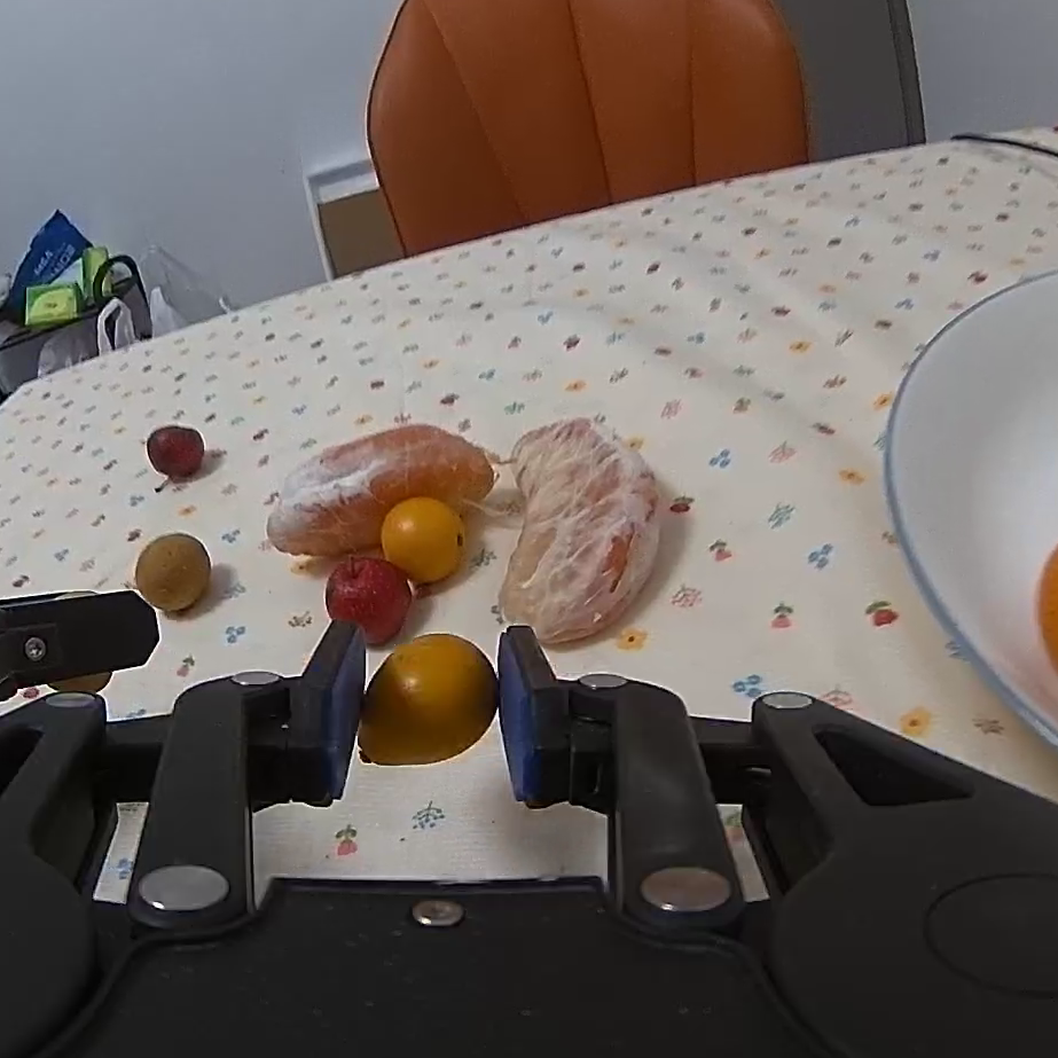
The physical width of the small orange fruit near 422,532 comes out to twenty-six millimetres.
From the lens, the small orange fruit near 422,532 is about two hundred forty-seven millimetres away.
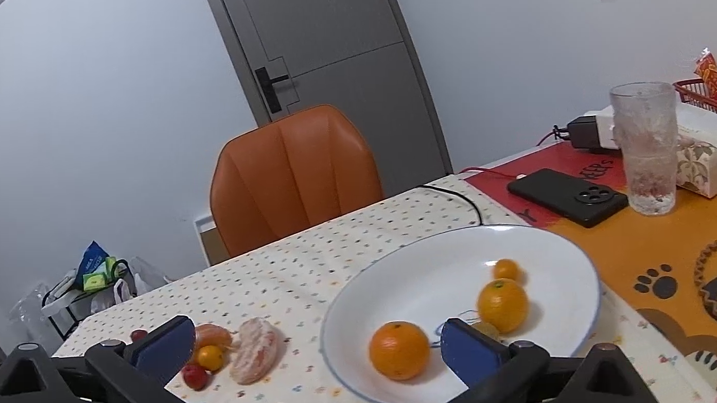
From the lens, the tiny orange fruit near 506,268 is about two hundred eighty-one millimetres away.
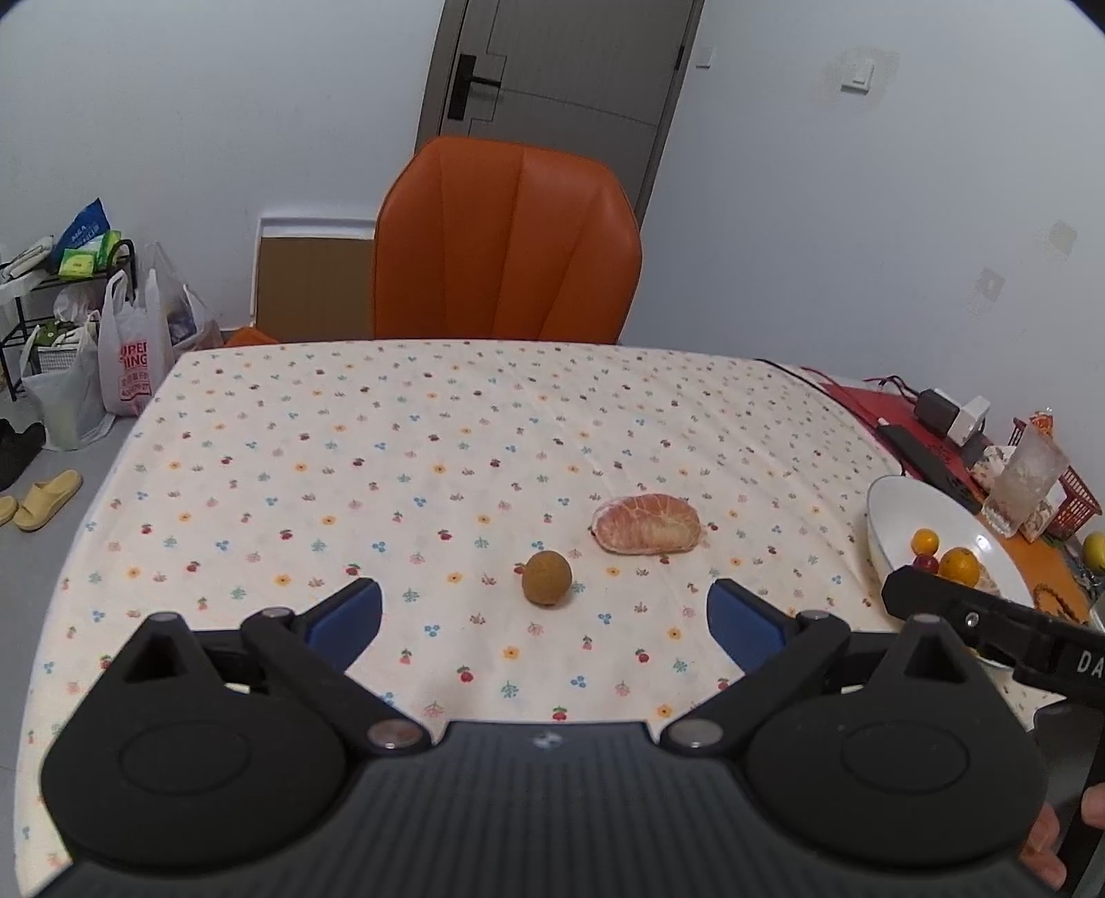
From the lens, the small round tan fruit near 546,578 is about two hundred forty-nine millimetres away.
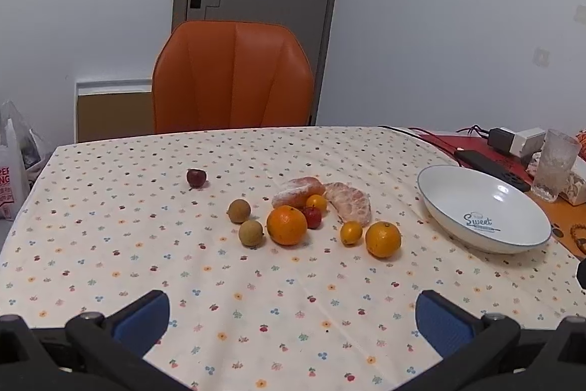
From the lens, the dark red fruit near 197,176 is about four hundred sixty-five millimetres away.
